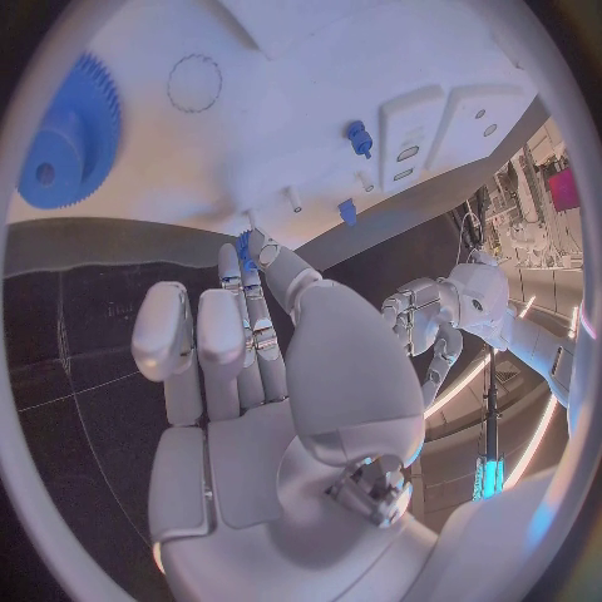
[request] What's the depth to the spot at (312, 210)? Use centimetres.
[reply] about 19.4 cm
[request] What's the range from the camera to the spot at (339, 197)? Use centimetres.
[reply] about 18.4 cm
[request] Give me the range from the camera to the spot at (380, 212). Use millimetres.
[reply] about 280 mm
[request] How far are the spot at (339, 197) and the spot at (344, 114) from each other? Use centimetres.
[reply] about 10.6 cm
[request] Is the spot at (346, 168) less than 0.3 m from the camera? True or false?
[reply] true
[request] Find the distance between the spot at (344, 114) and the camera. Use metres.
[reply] about 0.080 m
